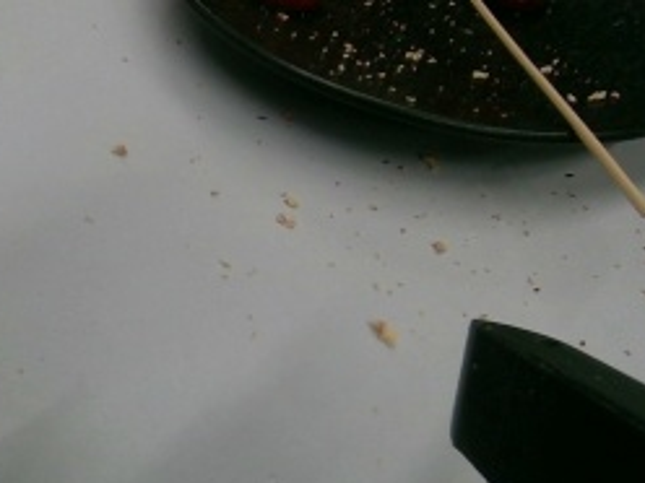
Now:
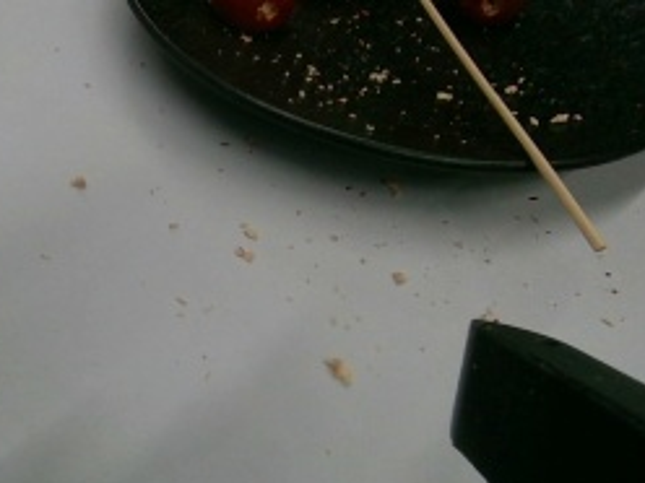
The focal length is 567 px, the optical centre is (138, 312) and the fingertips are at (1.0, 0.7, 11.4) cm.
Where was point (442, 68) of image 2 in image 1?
[476, 49]
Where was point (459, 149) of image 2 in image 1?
[500, 121]
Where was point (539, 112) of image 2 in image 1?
[576, 90]
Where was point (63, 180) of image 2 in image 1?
[100, 149]
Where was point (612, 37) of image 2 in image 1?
out of view
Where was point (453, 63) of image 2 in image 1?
[488, 44]
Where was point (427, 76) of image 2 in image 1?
[461, 57]
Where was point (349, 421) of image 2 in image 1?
[395, 381]
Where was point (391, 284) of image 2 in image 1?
[432, 253]
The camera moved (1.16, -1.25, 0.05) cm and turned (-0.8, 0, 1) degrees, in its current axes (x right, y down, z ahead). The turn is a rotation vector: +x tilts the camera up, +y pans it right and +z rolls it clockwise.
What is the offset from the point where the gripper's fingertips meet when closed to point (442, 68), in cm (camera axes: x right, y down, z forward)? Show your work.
Match in image 1: (476, 49)
Lens distortion: small
Without the rotation = (476, 49) rotated by (0.8, 0, -1) degrees = (474, 33)
Parallax in y = 33 − 68 = -35 px
Pixels from centre = 33 − 312 = -279 px
Depth = (focal length × move down − pixels from centre × move ahead) / parallax = (567 × (-1.25) − (-279) × 0.05) / (-35) = (-708.75 − (-13.95)) / (-35) = -694.8 / (-35) = 19.9 cm
Right of the camera ≈ 10.8 cm
Down from the camera ≈ -8.7 cm
From the fingertips = (right, down, depth) − fingertips = (10.8, -8.7, 19.9) − (1.0, 0.7, 11.4) = (9.8, -9.4, 8.5) cm
Between the fingers? no
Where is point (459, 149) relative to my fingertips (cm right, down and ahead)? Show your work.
Match in image 1: (500, 121)
Lens distortion: small
Without the rotation = (500, 121) rotated by (0.8, 0, -1) degrees = (498, 106)
Parallax in y = 106 − 149 = -43 px
Pixels from centre = 106 − 312 = -206 px
Depth = (focal length × move down − pixels from centre × move ahead) / parallax = (567 × (-1.25) − (-206) × 0.05) / (-43) = (-708.75 − (-10.3)) / (-43) = -698.45 / (-43) = 16.2 cm
Right of the camera = (x − centre x) × depth / focal length = (459 − 138) × 16.2 / 567 = 9.2 cm
Down from the camera = (y − centre y) × depth / focal length = (149 − 312) × 16.2 / 567 = -4.7 cm
From the fingertips = (right, down, depth) − fingertips = (9.2, -4.7, 16.2) − (1.0, 0.7, 11.4) = (8.2, -5.4, 4.8) cm
Between the fingers? no
